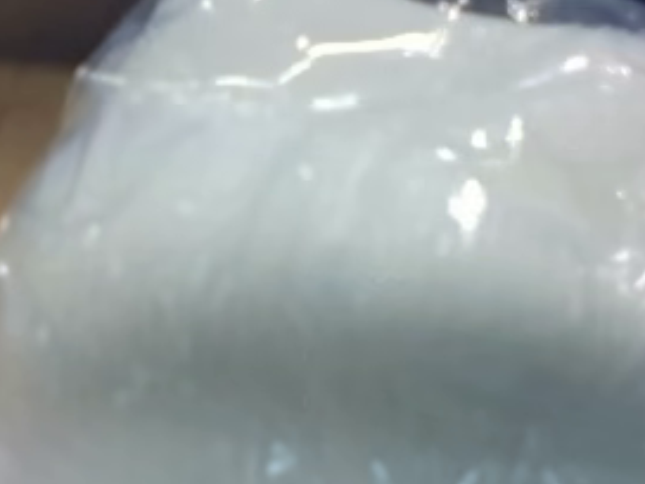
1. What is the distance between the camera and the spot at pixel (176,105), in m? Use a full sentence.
The depth of the spot at pixel (176,105) is 0.103 meters.
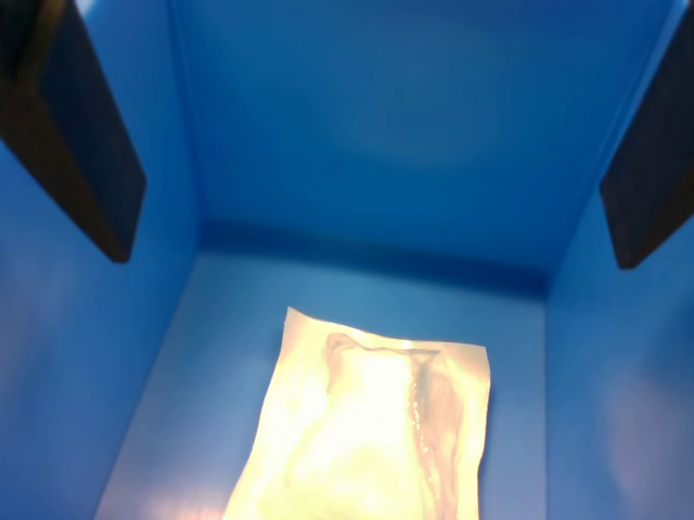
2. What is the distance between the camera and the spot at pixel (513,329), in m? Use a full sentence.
The depth of the spot at pixel (513,329) is 0.244 meters.
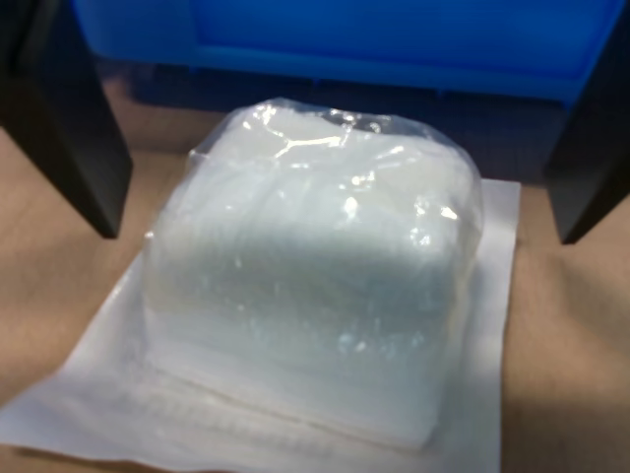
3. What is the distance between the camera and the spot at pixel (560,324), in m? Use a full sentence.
The depth of the spot at pixel (560,324) is 0.117 meters.
